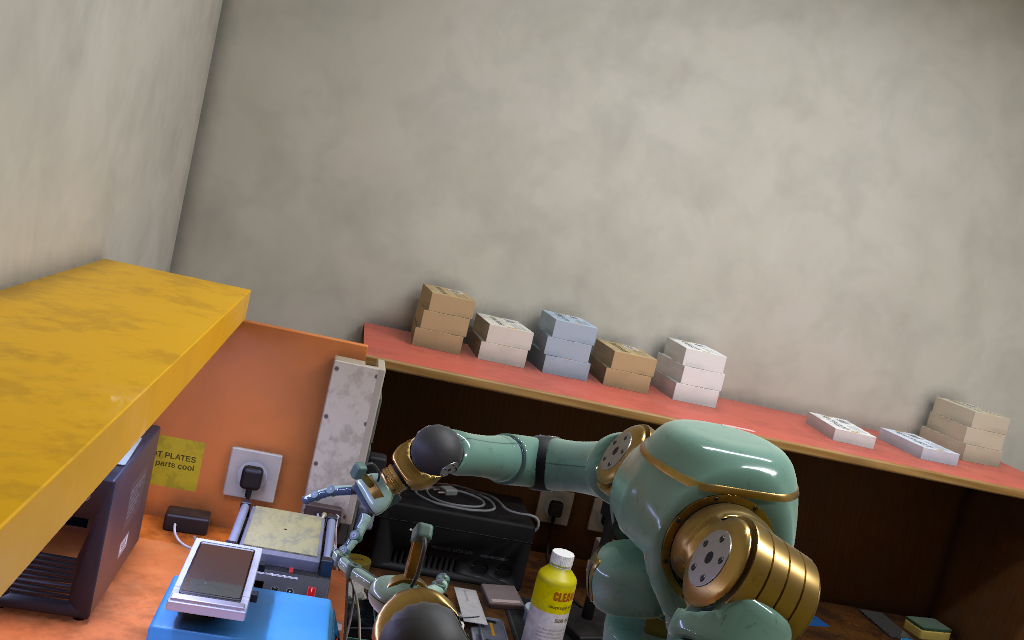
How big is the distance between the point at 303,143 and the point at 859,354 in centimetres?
144.3

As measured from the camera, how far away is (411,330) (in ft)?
7.227

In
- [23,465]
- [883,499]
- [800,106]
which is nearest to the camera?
[23,465]

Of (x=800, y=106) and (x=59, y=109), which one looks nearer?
(x=59, y=109)

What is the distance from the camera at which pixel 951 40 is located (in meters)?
2.327

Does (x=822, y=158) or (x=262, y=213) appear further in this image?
(x=822, y=158)

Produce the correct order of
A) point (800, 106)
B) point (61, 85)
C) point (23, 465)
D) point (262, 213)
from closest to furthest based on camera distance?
point (23, 465) → point (61, 85) → point (262, 213) → point (800, 106)

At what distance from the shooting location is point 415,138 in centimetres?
217.3

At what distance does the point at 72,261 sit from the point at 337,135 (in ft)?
2.868

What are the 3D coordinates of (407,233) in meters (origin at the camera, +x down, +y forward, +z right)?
(-0.198, 2.201, -0.239)

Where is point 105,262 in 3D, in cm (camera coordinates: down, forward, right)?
(-9.0, 149.9, -63.3)

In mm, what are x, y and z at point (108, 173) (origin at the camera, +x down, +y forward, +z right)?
(-223, 1462, -613)

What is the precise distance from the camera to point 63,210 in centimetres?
128.0

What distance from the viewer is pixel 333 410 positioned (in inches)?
61.82

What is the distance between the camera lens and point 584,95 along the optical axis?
7.269 ft

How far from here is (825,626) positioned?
90.19 inches

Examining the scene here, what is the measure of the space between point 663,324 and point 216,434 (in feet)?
3.742

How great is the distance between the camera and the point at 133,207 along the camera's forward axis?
1.670 metres

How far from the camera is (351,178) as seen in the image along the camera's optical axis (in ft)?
7.104

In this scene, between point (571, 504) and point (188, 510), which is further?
point (571, 504)

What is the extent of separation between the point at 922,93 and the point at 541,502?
1355 mm

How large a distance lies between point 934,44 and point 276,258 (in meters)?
1.645

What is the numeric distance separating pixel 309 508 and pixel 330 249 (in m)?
0.774
